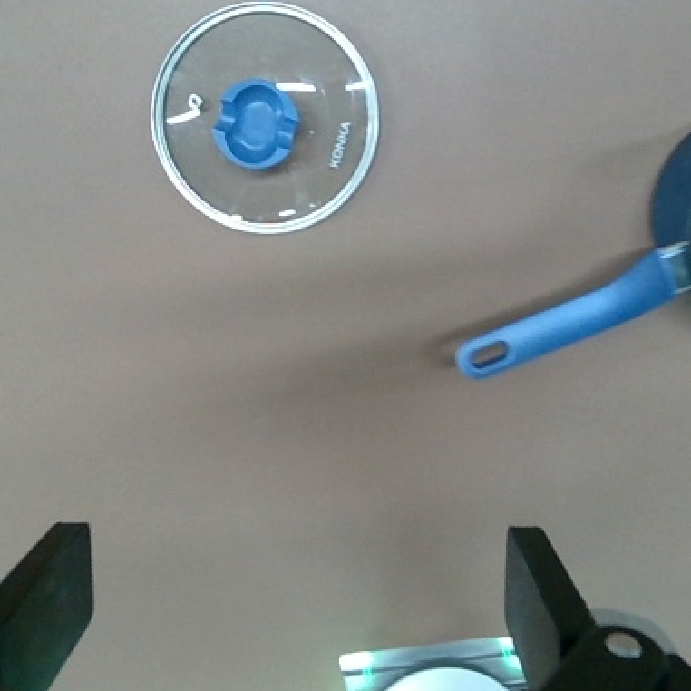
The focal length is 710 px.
Query: The lid at x=265, y=95 — how far ahead of the fingertips along the approach axis?
Result: roughly 331 mm
Query: The blue knob — how far ahead of the fingertips along the approach axis?
Result: roughly 338 mm
Query: Which horizontal and vertical shift centers the end effector on the lid at x=265, y=95?
Result: 46 mm left / 156 mm up
Query: Please say whether the blue knob lies to the right of the robot's hand. Return a boolean.
Result: false
Query: Looking at the wrist camera feed, what's the up/down separation between the blue knob and the gripper's pointing line?
Result: 133 mm up
